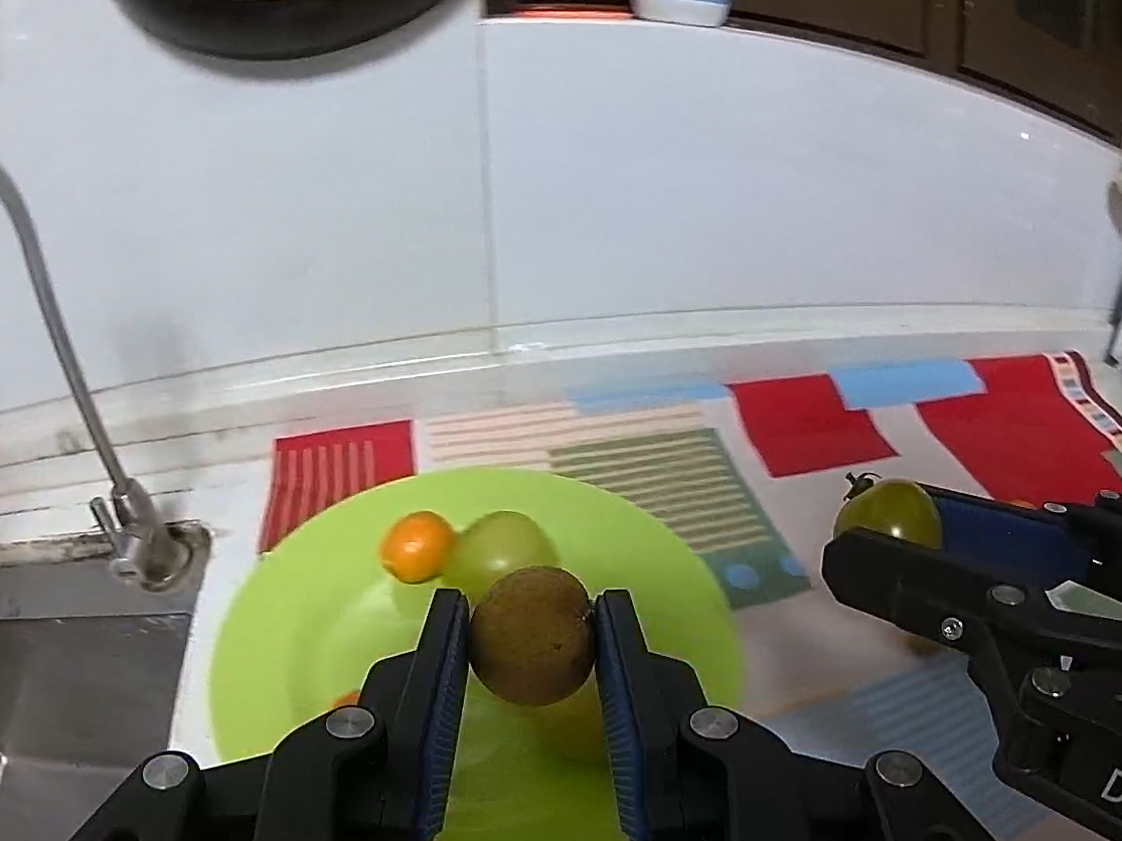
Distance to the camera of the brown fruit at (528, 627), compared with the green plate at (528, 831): closer.
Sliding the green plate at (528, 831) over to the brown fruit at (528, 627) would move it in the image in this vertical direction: up.
